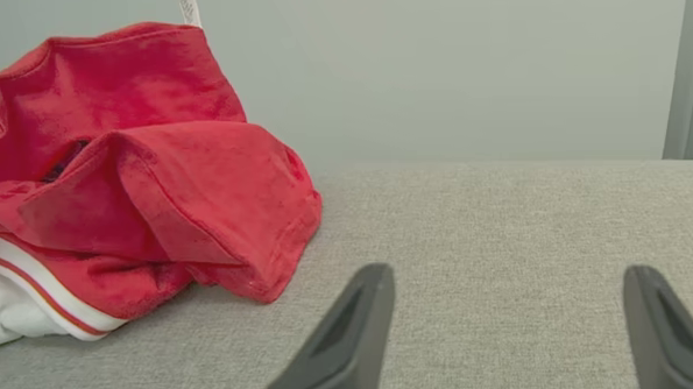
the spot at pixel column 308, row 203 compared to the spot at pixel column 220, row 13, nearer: The spot at pixel column 308, row 203
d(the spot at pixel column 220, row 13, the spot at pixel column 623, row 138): 50.7 centimeters
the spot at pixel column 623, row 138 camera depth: 68.3 centimeters
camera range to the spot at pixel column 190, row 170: 30.3 centimeters
